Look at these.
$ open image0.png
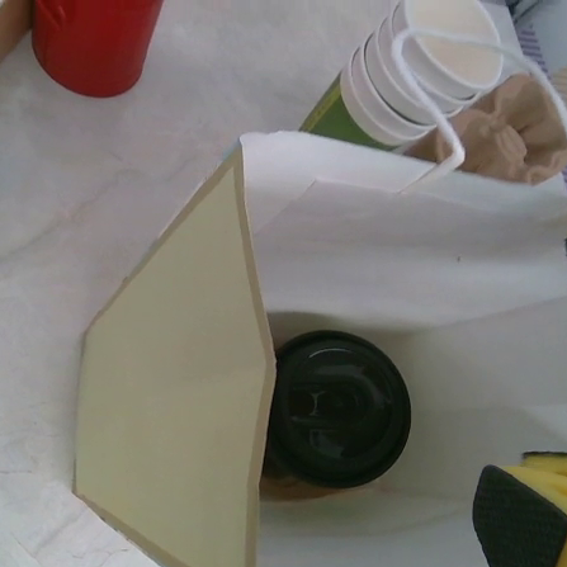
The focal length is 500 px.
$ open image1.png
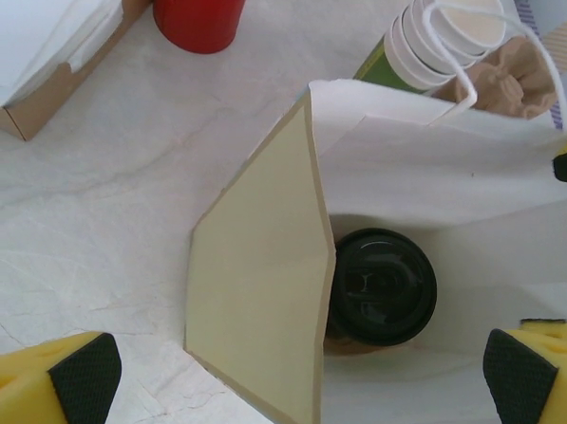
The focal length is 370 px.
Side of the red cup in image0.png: left.
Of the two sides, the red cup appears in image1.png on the left.
